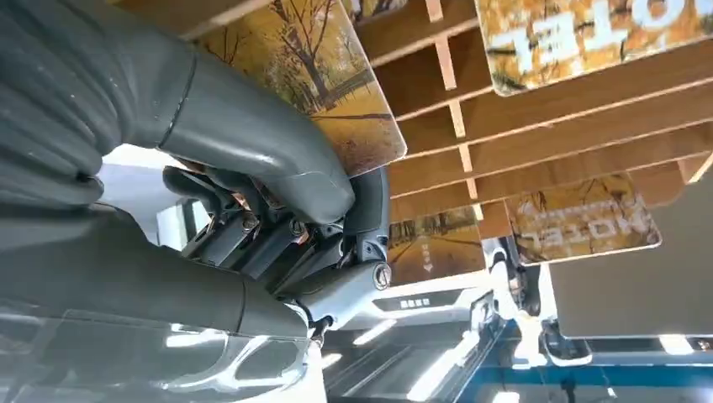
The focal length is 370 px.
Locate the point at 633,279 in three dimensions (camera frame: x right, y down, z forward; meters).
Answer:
(0.208, 0.056, 0.271)

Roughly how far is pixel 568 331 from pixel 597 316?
0.079 ft

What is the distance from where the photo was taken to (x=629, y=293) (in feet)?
0.886

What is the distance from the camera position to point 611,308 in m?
0.273

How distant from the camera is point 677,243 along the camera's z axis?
264 millimetres

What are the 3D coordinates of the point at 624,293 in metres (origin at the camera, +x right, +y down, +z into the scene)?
(0.201, 0.067, 0.272)

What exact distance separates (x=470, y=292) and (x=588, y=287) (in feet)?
25.187

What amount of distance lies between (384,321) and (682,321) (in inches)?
331.71

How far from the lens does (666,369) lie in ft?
11.222

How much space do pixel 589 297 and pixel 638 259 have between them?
45mm

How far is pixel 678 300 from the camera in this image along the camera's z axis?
25.5cm

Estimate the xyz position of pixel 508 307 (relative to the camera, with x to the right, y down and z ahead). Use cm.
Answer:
(82.2, 56.2, 196.9)

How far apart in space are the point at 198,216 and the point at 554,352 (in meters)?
3.251

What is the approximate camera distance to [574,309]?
28.6 cm

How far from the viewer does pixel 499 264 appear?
1.984m

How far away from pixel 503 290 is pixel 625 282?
6.069 feet

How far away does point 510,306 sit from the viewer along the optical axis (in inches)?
77.37

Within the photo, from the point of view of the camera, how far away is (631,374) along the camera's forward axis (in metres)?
3.510
